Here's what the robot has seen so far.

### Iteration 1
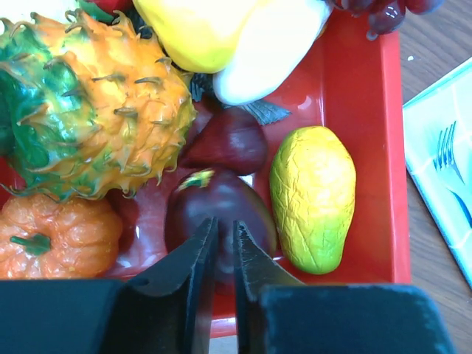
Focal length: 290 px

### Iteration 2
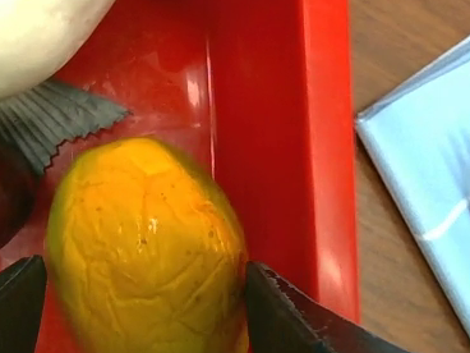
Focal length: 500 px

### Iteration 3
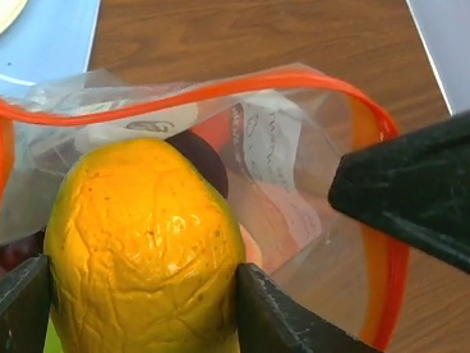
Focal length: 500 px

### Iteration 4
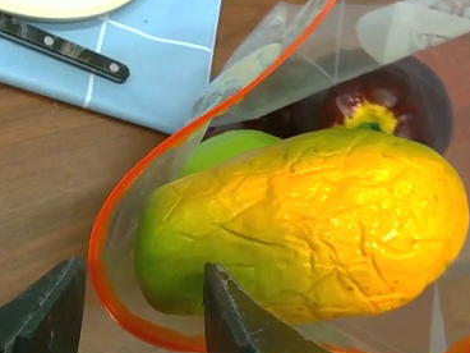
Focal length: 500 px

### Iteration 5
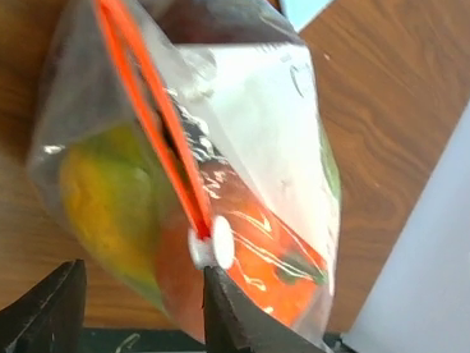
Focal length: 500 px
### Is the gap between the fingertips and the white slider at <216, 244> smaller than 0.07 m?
Yes.

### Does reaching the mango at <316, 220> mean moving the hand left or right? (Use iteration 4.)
The mango at <316, 220> lies to the gripper's right.

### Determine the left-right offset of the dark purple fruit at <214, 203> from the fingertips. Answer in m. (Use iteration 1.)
The TCP must translate sideways to align with the dark purple fruit at <214, 203>, by 0.006 m left.

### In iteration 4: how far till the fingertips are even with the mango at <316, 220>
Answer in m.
Ignoring sideways offset, the mango at <316, 220> is ahead of the fingertips along the tool axis by 0.007 m.

